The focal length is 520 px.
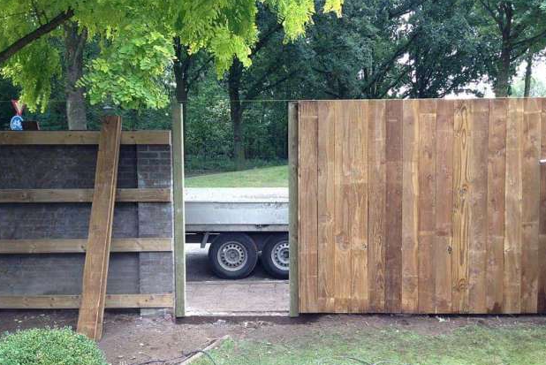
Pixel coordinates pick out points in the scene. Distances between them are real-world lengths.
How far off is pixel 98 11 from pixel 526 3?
80.1ft

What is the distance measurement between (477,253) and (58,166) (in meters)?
4.25

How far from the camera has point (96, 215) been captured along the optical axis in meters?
4.91

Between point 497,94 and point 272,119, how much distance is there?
1314cm

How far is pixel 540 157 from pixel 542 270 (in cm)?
111

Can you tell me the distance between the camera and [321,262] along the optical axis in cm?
515

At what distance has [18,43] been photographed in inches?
168

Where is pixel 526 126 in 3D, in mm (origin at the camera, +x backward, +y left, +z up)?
(-5053, -2456, 540)

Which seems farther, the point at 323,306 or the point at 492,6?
the point at 492,6

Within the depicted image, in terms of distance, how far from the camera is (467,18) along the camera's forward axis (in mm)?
33071

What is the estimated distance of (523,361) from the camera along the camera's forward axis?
4.26 m

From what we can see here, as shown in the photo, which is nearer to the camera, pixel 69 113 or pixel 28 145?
pixel 28 145

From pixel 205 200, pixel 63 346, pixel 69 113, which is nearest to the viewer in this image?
pixel 63 346

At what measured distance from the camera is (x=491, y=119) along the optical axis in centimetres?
505

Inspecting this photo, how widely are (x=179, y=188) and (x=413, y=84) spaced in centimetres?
3319

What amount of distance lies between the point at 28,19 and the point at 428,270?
185 inches

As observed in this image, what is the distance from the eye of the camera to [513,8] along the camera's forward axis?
27.6 meters

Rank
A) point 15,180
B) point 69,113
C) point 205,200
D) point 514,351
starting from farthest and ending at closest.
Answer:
point 69,113
point 205,200
point 15,180
point 514,351

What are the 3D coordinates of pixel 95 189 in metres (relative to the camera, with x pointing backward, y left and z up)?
(-5.00, 1.70, -0.07)

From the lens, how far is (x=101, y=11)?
4.25 meters

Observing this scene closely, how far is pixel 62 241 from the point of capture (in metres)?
5.18

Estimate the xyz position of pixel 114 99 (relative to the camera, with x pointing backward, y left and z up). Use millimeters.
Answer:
(-4790, 1455, 762)

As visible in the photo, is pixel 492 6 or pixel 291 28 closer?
pixel 291 28
